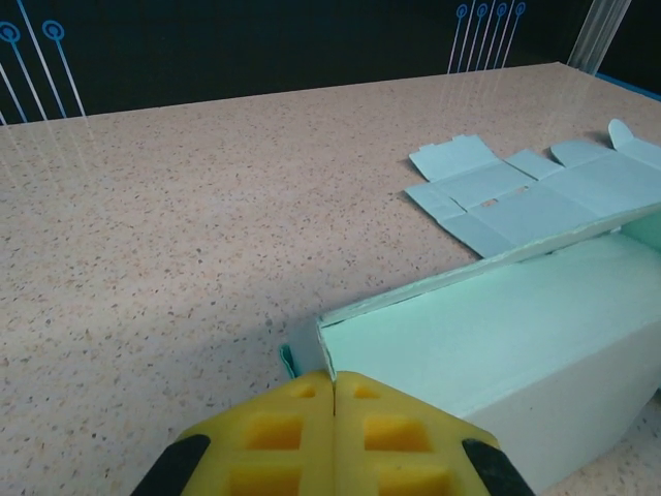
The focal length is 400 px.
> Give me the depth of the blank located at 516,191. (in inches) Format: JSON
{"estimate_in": 14.5}
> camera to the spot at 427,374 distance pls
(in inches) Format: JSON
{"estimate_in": 4.3}
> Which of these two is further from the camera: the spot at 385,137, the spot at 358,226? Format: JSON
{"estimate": "spot at 385,137"}
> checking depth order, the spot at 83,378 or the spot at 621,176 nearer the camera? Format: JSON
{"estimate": "spot at 83,378"}
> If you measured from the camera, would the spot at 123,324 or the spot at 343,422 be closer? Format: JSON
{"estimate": "spot at 343,422"}
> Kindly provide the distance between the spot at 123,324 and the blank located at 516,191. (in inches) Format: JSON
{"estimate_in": 13.3}
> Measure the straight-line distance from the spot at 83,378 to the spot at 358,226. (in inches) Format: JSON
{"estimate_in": 8.2}
